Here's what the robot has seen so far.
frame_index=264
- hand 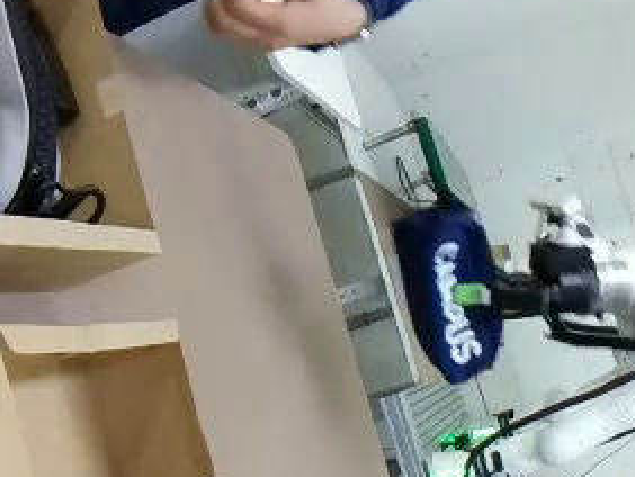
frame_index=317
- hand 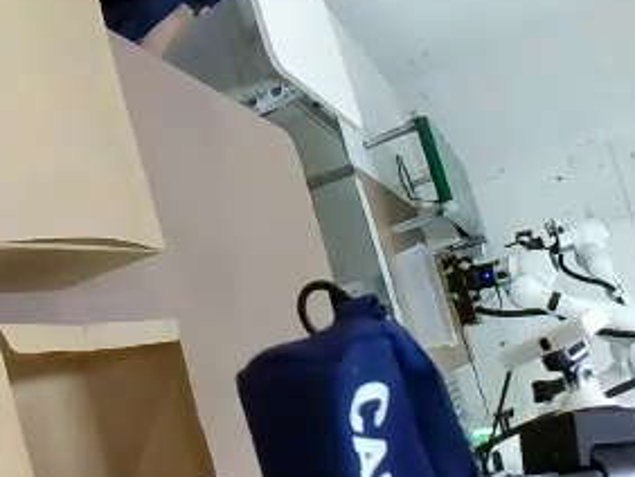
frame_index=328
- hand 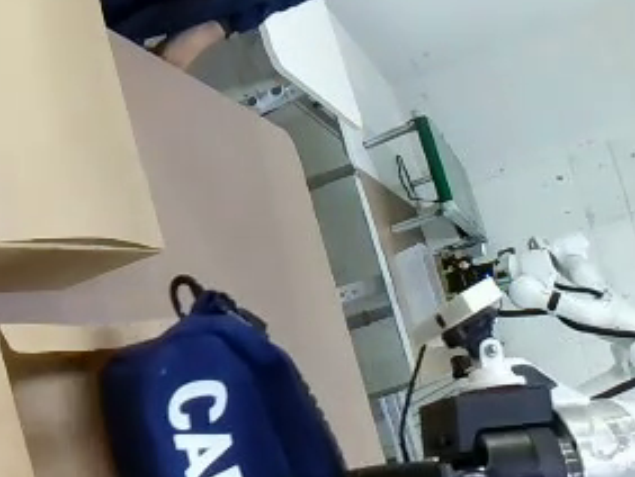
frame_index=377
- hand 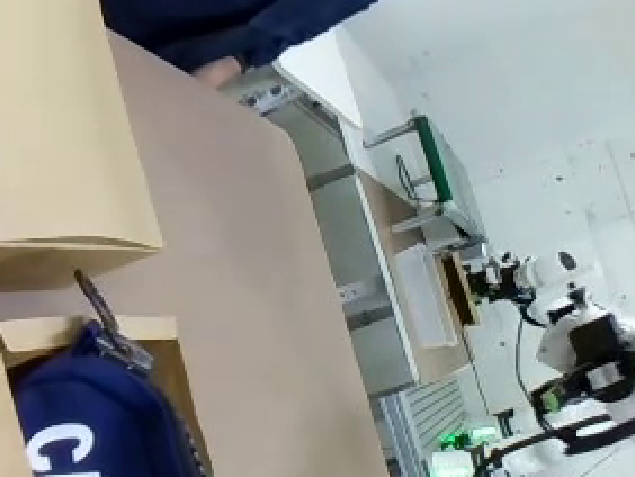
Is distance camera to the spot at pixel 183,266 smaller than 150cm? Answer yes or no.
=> Yes
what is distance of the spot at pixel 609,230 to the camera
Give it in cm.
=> 353.4
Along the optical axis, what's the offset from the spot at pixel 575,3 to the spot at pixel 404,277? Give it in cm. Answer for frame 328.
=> -140.8
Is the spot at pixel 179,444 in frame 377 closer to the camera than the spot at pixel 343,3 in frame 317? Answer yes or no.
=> Yes
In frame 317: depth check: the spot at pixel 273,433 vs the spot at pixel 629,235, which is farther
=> spot at pixel 629,235
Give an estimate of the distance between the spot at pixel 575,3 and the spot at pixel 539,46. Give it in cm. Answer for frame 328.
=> 27.4
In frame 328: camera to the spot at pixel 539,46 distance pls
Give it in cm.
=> 368.1
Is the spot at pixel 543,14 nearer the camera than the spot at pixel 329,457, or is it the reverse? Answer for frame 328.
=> spot at pixel 329,457
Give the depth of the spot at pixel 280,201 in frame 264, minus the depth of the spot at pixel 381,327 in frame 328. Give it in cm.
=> -139.9
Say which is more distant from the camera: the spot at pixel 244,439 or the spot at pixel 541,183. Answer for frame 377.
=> spot at pixel 541,183
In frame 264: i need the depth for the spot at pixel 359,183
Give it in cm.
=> 210.2
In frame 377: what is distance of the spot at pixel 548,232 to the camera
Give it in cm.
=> 360.9
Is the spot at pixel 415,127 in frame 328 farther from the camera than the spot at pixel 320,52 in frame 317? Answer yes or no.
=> Yes
